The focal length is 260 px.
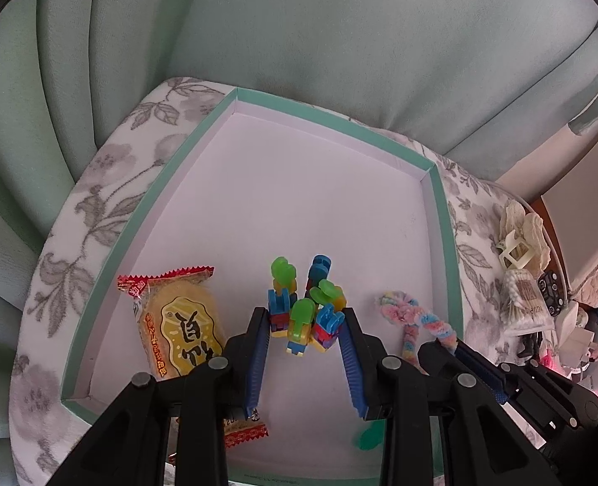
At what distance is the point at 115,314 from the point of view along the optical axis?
0.12m

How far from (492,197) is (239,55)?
1.372 ft

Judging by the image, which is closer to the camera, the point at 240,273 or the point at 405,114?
the point at 240,273

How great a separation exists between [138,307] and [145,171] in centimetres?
12.6

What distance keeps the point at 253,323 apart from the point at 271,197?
0.12 meters

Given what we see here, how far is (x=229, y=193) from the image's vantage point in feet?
0.62

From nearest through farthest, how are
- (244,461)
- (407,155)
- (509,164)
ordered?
(244,461) → (407,155) → (509,164)

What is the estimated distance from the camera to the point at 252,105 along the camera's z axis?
236mm

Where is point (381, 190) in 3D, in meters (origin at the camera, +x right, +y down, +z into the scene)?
(0.080, -0.051, 0.238)

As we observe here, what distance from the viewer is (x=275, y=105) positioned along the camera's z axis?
0.23m

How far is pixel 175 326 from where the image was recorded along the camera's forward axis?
10.5 cm

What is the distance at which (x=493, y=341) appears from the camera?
7.53 inches

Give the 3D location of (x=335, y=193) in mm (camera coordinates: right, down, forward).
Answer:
(31, -42, 218)

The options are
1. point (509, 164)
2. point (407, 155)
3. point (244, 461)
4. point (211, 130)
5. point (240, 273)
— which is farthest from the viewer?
point (509, 164)

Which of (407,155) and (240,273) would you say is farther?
(407,155)

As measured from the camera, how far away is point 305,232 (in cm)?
18.9

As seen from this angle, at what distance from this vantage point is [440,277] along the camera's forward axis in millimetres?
194

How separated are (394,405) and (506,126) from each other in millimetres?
376

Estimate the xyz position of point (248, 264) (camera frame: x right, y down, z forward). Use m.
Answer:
(-0.033, 0.014, 0.165)

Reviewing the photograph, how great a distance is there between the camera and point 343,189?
0.733 ft

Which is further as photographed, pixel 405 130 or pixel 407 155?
pixel 405 130

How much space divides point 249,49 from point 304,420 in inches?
13.21

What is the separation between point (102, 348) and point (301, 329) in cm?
12.0
